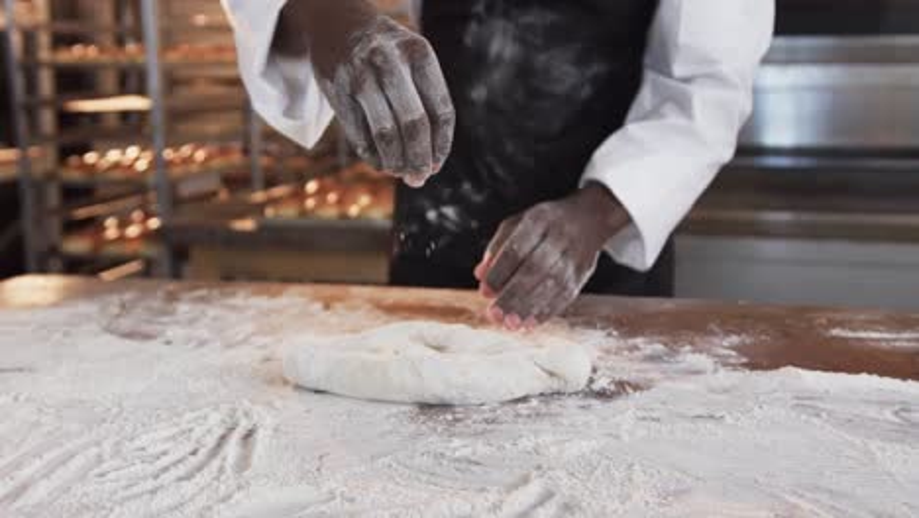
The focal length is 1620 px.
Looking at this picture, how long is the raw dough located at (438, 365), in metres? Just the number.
0.26
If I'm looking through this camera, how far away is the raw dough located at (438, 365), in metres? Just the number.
1.38
